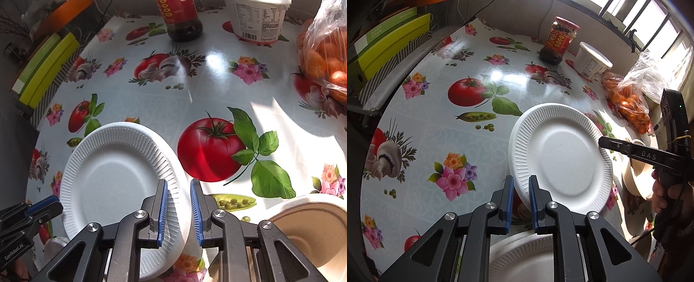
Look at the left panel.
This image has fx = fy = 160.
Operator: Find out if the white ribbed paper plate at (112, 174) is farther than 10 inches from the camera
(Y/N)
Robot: N
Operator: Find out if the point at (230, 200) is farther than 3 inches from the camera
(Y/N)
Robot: Y
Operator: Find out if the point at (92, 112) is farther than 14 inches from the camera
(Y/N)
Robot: N
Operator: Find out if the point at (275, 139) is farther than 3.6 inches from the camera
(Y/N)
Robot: Y
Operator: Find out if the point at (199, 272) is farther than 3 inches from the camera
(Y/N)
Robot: Y
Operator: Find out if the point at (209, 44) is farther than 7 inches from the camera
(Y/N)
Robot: Y
